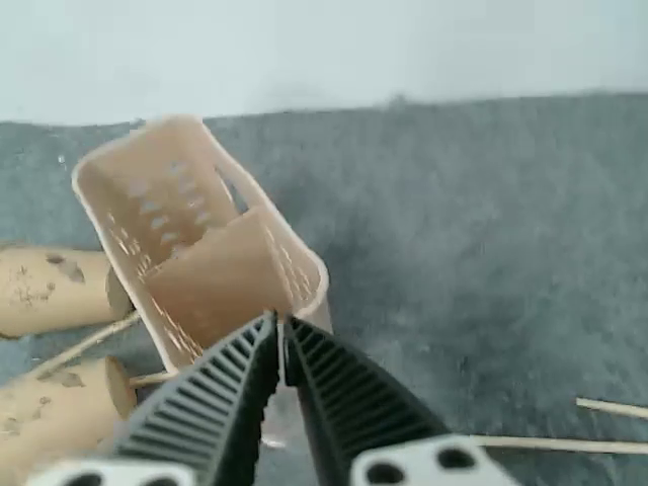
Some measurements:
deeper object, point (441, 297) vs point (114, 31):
point (114, 31)
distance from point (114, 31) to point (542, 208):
0.422 metres
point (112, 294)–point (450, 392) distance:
0.255 metres
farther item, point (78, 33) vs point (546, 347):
point (78, 33)
